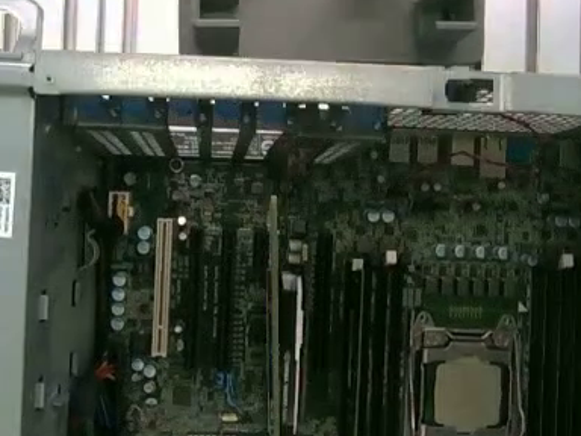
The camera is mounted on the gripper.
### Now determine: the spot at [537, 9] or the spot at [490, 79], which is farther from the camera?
spot at [537, 9]

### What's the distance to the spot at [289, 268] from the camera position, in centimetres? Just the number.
38.4

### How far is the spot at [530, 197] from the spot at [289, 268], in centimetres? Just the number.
16.7

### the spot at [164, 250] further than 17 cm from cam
yes

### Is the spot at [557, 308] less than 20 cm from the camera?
no

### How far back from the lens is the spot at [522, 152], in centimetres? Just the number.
40.1

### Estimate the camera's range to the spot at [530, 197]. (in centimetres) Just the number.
41.1

